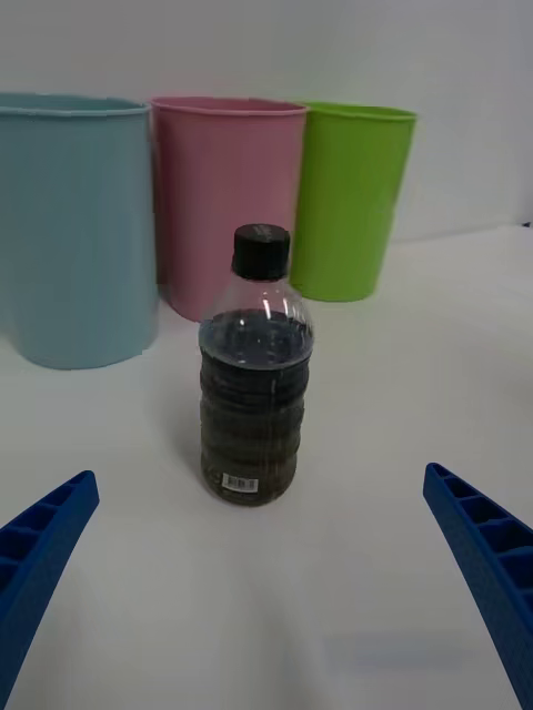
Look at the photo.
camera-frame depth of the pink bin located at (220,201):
42.8 centimetres
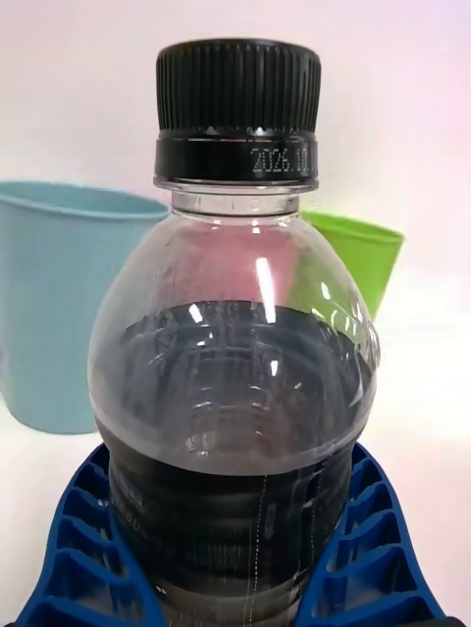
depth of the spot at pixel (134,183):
47.0 centimetres
